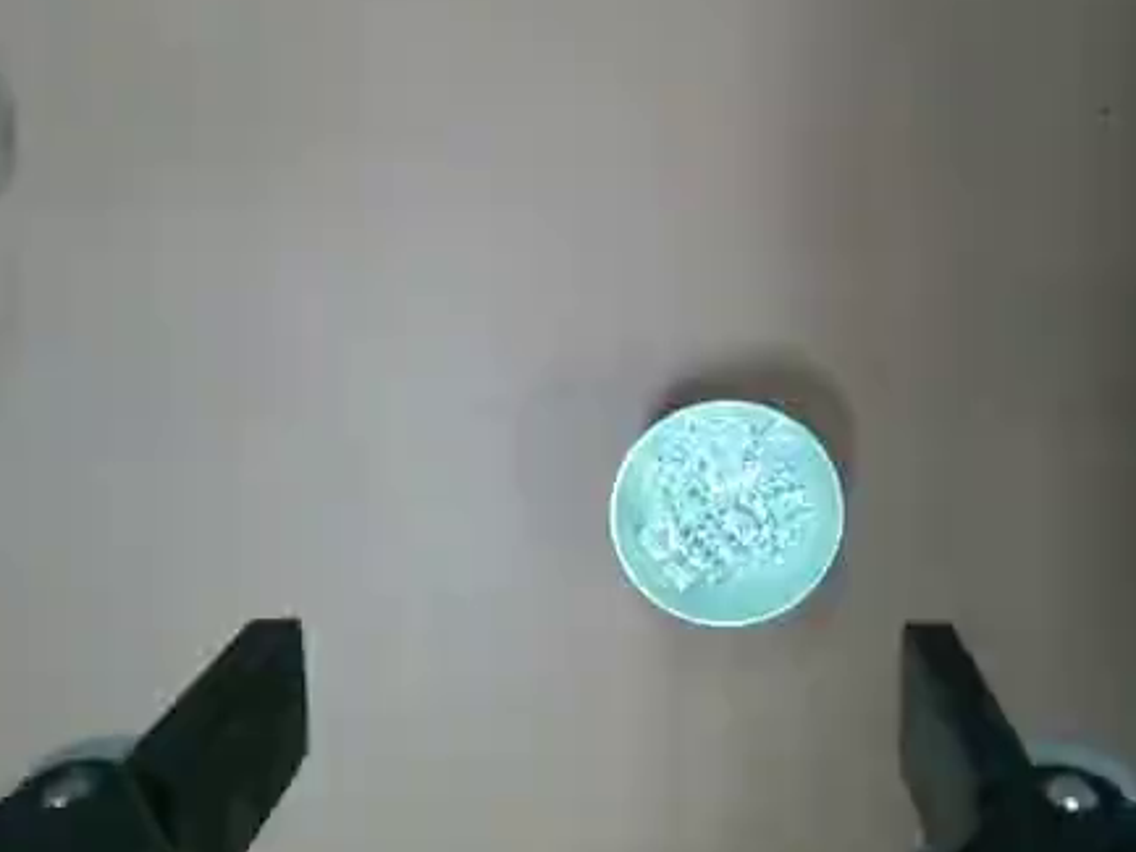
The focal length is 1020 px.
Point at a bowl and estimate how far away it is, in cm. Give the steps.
Position in the image: (801, 567)
Edges: (609, 513), (843, 513)
Span in pixels = 843 - 609 = 234 px
True span: about 13.8 cm
Depth = focal length * true span / span in pixels = 1020 * 13.8 / 234 = 60.2 cm
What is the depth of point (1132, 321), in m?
0.633
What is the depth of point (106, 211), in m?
0.627
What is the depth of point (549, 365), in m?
0.636
